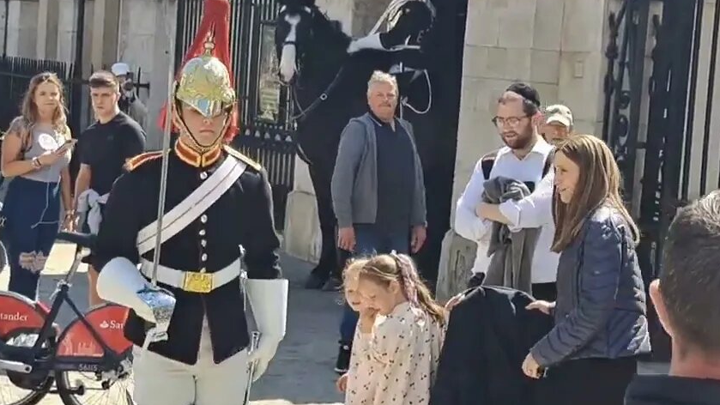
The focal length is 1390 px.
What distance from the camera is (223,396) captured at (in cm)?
461

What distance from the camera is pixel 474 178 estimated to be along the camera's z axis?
634 centimetres

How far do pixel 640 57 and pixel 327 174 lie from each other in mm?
2835

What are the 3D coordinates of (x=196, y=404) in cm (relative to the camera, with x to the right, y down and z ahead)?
(-54, 67, 461)

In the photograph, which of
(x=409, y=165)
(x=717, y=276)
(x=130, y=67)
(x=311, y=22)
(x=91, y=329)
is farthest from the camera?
(x=130, y=67)

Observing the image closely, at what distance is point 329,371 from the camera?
8.12m

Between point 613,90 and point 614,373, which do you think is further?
point 613,90

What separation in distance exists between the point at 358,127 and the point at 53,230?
181 centimetres

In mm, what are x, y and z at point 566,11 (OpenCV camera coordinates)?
(1373, -1267, 9186)

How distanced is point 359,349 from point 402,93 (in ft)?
18.3

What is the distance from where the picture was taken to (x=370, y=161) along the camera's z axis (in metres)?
7.89

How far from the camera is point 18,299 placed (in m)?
6.56

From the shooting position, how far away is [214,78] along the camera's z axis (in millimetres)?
4562

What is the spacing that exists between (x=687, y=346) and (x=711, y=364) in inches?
1.8

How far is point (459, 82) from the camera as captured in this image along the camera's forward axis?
36.6 feet

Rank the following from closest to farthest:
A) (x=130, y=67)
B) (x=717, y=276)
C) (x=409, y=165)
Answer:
(x=717, y=276) → (x=409, y=165) → (x=130, y=67)

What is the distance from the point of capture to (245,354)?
4656 mm

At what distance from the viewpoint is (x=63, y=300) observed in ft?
21.8

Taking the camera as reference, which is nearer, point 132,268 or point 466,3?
point 132,268

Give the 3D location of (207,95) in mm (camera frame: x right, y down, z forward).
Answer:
(-502, -351, 4564)

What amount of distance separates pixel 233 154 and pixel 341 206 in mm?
3138

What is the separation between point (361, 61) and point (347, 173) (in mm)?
2874

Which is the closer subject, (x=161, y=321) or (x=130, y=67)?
(x=161, y=321)
